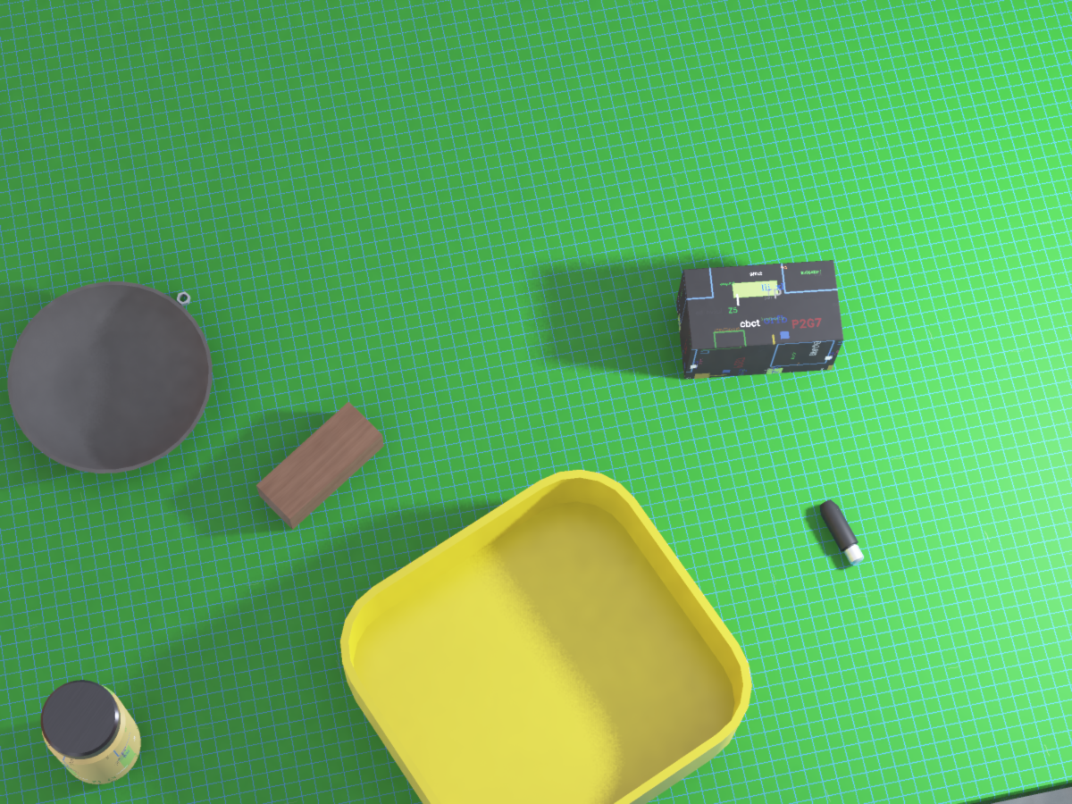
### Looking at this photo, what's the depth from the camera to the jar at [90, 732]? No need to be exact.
Approx. 1.7 metres

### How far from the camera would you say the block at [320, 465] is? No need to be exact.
Approx. 1.8 metres

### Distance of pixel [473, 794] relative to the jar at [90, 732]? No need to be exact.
Approx. 0.3 metres

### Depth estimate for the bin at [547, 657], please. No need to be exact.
Approx. 1.8 metres

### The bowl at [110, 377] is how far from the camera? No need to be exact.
Approx. 1.9 metres

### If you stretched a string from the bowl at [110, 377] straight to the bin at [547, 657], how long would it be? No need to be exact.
Approx. 0.4 metres

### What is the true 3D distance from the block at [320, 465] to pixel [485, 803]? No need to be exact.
Approx. 0.3 metres

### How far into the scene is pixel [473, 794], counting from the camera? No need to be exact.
Approx. 1.8 metres

